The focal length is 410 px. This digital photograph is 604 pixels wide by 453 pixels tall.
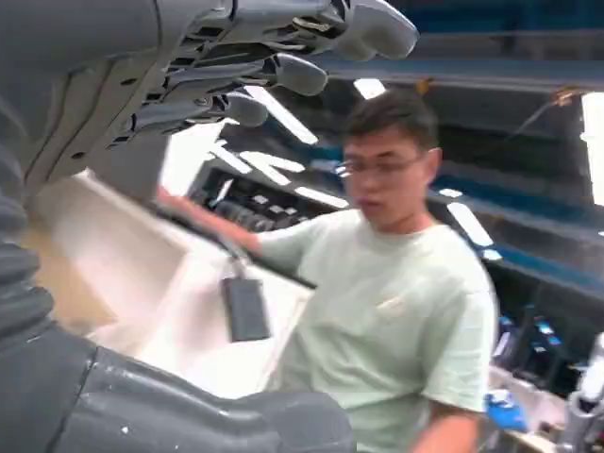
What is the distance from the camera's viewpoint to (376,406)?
2.274 ft

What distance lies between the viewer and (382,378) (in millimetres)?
686

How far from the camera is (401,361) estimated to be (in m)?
0.675

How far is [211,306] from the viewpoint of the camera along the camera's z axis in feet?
1.396

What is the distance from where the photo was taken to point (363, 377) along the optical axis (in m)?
0.693

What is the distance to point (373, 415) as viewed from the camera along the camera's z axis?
694mm
